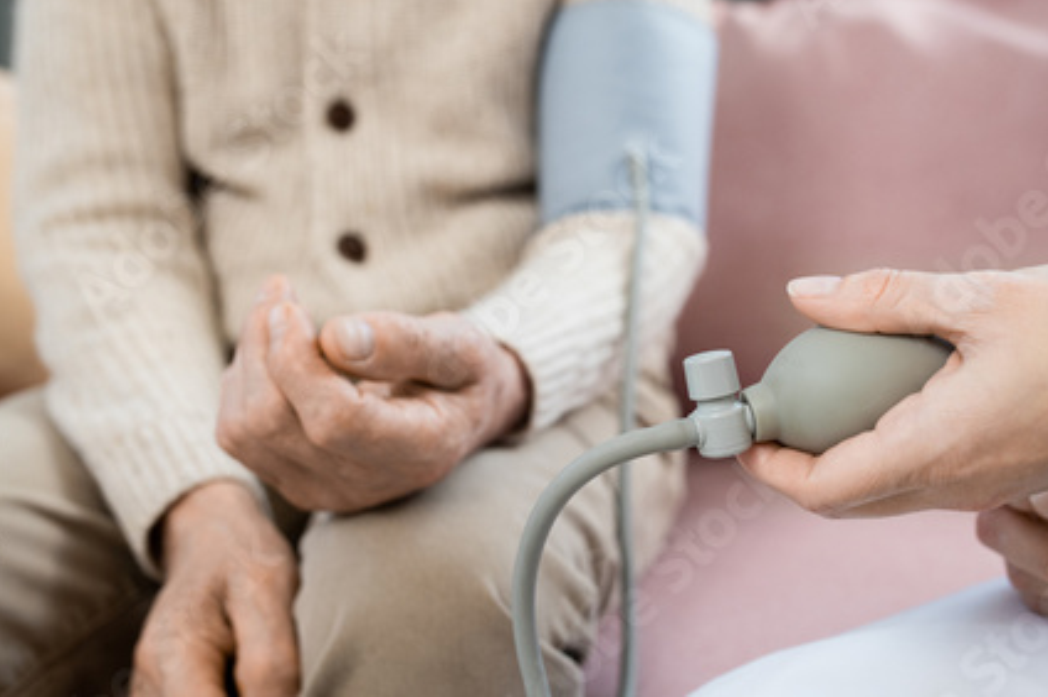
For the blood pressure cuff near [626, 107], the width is 13.5 cm.
